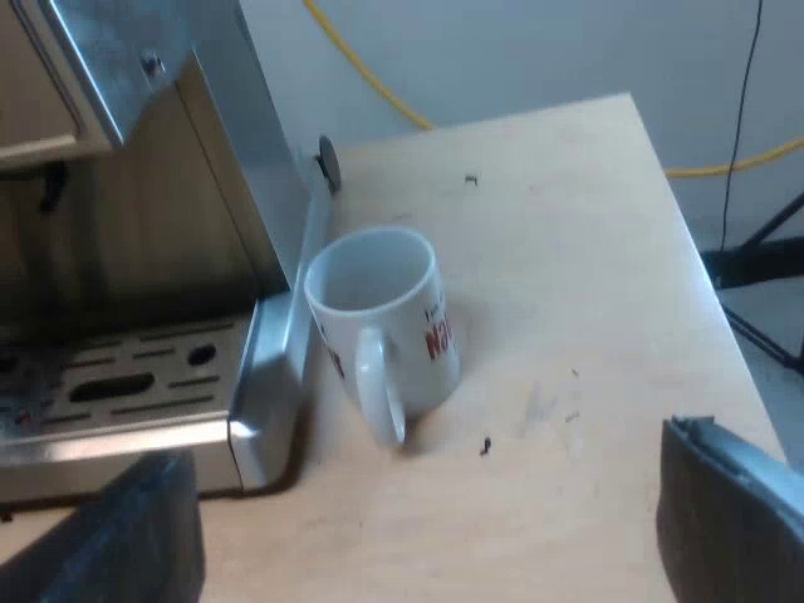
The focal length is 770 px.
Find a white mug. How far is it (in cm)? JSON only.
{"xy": [372, 285], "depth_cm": 51.0}
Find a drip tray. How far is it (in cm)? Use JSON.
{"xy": [152, 377], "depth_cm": 48.9}
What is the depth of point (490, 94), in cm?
120.0
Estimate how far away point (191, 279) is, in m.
0.524
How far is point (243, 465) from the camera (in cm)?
44.8
